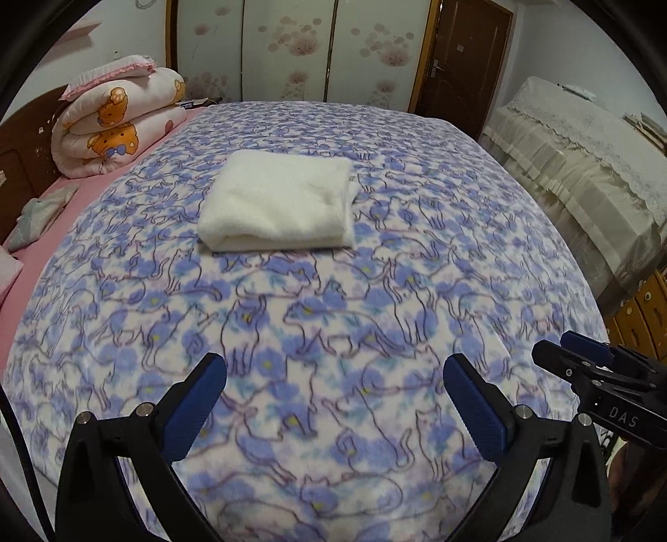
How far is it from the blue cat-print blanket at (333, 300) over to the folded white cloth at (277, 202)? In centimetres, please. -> 19.7 centimetres
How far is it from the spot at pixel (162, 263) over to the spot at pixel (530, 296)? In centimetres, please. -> 71.5 centimetres
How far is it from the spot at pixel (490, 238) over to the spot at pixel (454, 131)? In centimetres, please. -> 94.8 centimetres
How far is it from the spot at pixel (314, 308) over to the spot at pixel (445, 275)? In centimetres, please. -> 24.4 centimetres
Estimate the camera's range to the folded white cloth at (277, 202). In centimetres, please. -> 42.0 centimetres
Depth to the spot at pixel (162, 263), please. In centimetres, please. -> 38.4 centimetres
